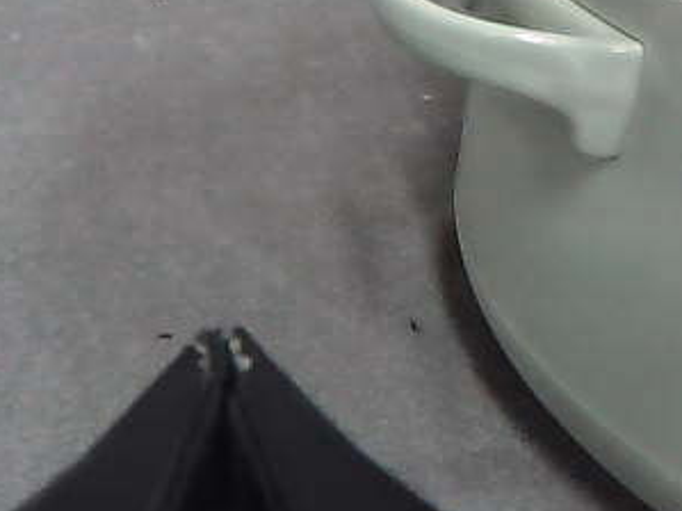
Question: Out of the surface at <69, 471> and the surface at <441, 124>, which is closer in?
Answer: The surface at <69, 471>

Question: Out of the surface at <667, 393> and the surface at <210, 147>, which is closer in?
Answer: The surface at <667, 393>

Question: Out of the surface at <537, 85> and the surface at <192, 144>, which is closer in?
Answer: The surface at <537, 85>

